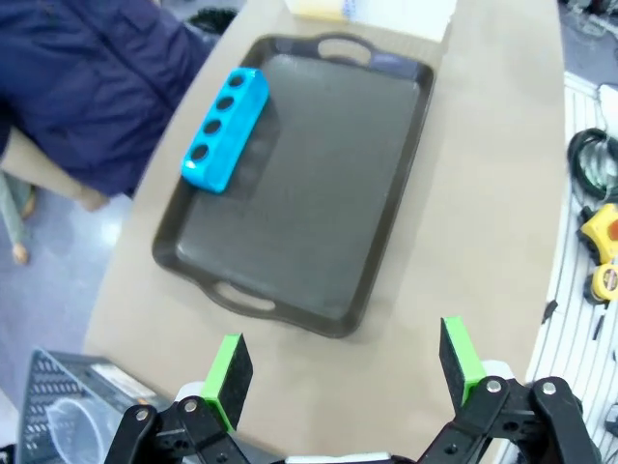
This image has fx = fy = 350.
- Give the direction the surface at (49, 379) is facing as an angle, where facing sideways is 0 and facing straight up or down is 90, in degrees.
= 2
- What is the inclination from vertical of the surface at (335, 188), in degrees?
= 90
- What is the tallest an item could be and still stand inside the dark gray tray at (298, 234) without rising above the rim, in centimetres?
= 2.5
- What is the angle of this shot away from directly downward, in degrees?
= 17
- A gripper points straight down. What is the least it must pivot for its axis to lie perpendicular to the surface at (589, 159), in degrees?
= 3
